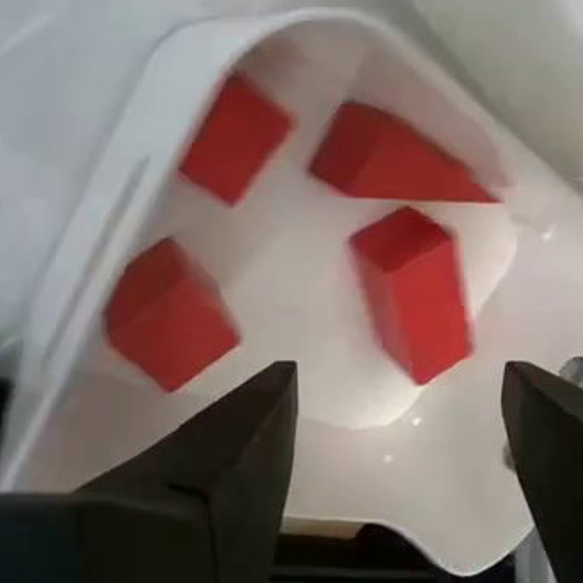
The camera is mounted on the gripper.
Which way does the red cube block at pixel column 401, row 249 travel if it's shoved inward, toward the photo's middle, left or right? left
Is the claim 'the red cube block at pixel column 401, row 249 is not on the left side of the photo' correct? yes
